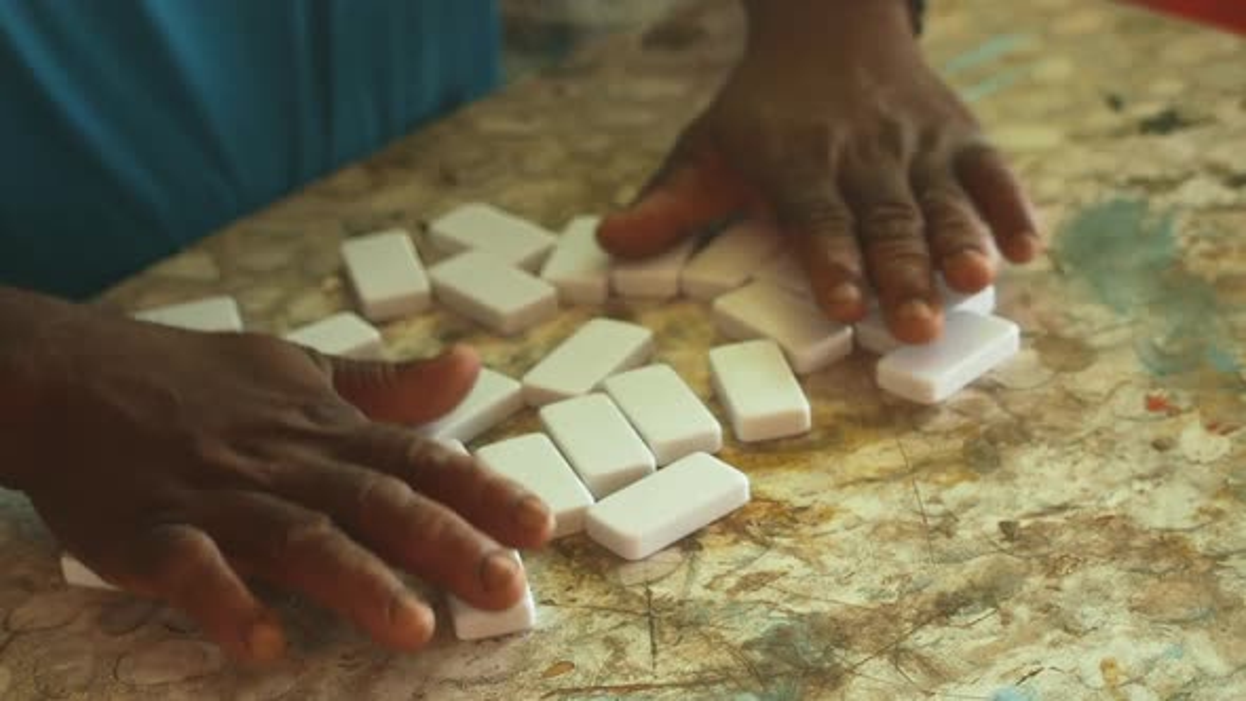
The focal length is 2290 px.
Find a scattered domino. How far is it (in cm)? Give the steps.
Position in the image: (668, 505)
Opposite edges: (590, 537), (744, 476)
Apparent size = sqrt((744 - 590)^2 + (537 - 476)^2) = 166 px
Actual size: about 4.7 cm
Distance from the camera = focal length * actual size / apparent size = 2290 * 4.7 / 166 = 64.8 cm
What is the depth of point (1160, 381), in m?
0.69
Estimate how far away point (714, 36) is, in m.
0.91
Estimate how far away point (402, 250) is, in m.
0.78
